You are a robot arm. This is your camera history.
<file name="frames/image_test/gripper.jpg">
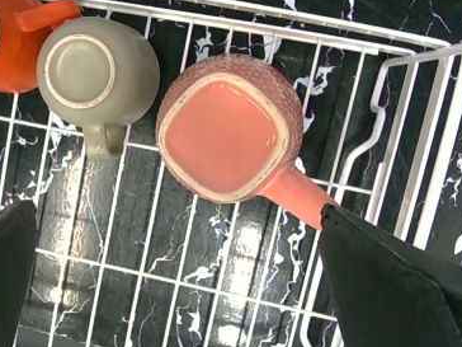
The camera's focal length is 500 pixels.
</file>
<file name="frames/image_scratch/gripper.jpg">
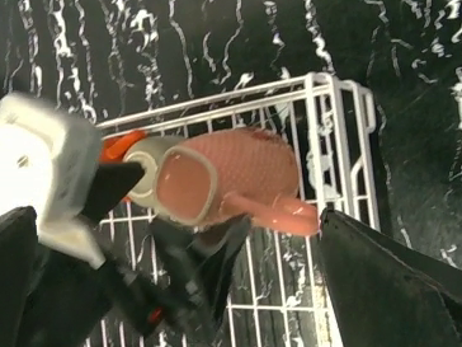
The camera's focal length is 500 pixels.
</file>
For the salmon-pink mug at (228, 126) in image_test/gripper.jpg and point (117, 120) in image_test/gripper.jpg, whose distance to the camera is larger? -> Point (117, 120) in image_test/gripper.jpg.
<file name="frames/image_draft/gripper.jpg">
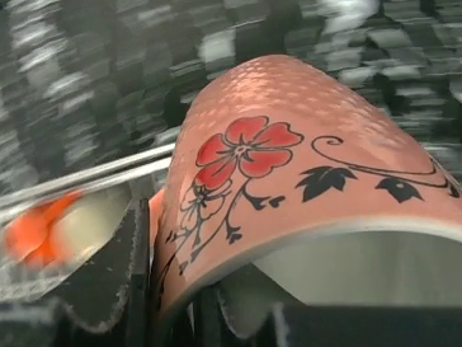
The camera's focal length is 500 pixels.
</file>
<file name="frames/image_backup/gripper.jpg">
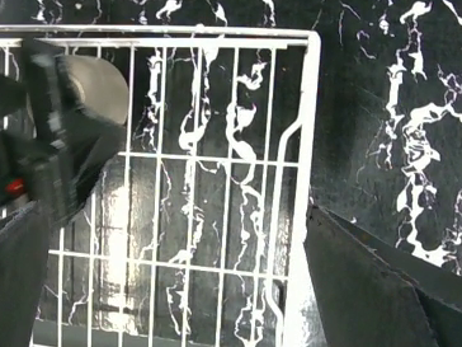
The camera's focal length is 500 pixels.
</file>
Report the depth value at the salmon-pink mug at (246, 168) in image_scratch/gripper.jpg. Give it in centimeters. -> 34.5 centimeters.
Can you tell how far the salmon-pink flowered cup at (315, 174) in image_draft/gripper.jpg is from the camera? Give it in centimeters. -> 9.4 centimeters.
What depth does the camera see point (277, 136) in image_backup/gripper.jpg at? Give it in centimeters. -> 40.5 centimeters.
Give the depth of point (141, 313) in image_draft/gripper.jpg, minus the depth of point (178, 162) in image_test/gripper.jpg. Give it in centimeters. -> -12.7 centimeters.
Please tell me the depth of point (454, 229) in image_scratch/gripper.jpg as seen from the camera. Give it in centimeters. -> 39.4 centimeters.
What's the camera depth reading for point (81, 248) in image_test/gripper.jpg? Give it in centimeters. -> 37.4 centimeters.
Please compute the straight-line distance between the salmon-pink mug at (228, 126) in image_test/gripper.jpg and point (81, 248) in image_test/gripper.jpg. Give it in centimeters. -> 21.6 centimeters.
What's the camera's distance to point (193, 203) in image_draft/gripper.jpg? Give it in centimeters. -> 10.4 centimeters.
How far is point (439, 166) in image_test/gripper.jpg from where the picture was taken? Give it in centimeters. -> 21.4 centimeters.
